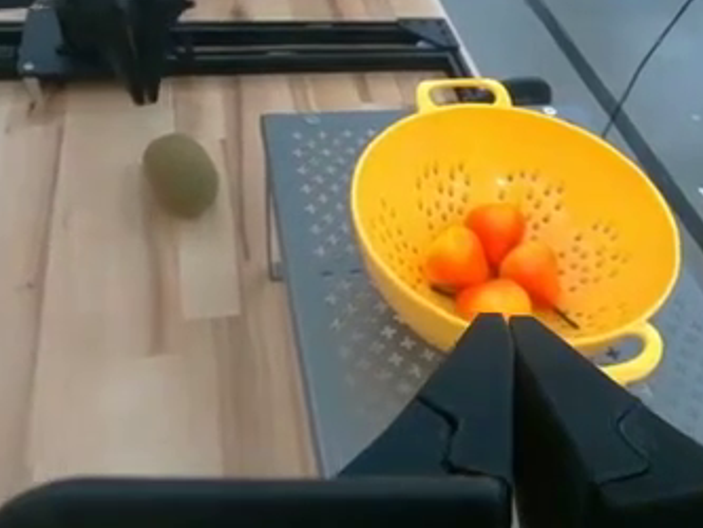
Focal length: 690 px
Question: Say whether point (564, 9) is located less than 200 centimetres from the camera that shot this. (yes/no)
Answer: No.

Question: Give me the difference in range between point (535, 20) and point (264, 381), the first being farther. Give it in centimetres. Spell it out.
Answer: Two hundred thirteen centimetres.

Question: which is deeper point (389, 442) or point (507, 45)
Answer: Point (507, 45).

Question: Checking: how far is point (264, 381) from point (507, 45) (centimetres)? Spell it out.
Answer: Two hundred twenty-six centimetres.

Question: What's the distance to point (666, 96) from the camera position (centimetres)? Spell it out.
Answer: Two hundred thirty-two centimetres.

